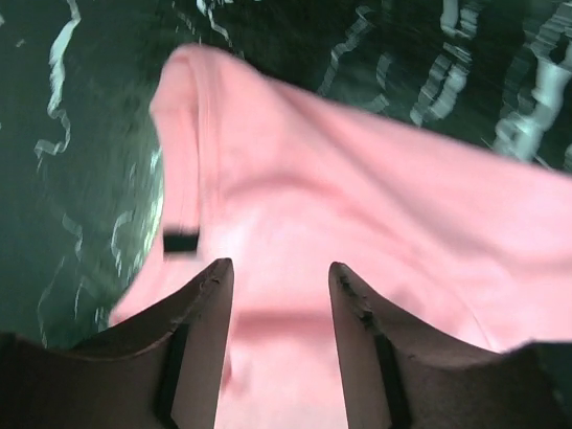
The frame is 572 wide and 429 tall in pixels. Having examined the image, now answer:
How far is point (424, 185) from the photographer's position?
23.3 cm

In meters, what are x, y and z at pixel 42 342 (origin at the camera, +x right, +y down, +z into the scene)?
(-0.163, 0.086, 0.269)

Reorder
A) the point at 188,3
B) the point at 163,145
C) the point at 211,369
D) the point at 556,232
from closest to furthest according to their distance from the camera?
the point at 211,369 → the point at 188,3 → the point at 163,145 → the point at 556,232

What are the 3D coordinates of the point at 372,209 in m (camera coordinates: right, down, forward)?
(0.050, -0.003, 0.237)

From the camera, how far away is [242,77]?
20.2 centimetres

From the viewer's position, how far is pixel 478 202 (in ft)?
0.777

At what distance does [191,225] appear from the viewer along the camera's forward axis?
0.771 ft

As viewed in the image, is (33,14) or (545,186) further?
(545,186)

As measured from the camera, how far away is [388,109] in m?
0.217

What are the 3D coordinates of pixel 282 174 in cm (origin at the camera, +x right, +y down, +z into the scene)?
(-0.2, -2.2, 22.9)

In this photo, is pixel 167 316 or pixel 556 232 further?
pixel 556 232

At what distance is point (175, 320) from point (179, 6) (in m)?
0.169

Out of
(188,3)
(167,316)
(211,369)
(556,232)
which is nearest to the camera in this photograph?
(167,316)

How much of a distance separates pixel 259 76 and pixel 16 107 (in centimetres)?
13.1

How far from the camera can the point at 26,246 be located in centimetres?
24.3

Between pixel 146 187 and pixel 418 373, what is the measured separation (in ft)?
0.673

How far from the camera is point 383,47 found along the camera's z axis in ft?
0.678

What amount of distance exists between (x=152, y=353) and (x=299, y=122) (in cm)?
16.9

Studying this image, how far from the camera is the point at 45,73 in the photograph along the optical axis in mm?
208

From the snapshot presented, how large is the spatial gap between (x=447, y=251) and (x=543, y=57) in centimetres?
11.6

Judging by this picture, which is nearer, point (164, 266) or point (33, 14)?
point (33, 14)

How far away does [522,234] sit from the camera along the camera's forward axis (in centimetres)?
24.5

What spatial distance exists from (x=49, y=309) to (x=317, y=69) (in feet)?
0.726
